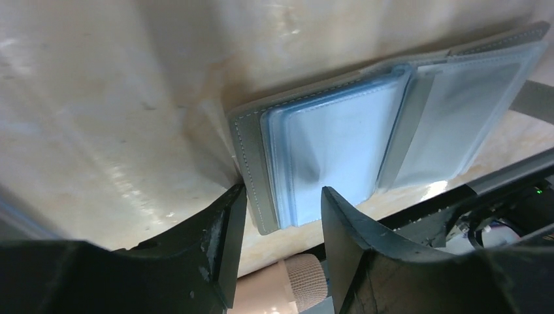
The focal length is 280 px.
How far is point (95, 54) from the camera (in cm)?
8.2
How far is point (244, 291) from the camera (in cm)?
22.9
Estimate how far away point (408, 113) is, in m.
0.14
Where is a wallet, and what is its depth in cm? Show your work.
Location: (381, 129)
Opposite edges: (242, 174), (521, 86)
Apparent size = √((521 − 242)² + (174 − 86)²) = 293 px
Actual size ≈ 15.1 cm
Depth = focal length × actual size ÷ apparent size = 280 × 15.1 ÷ 293 = 14.4 cm
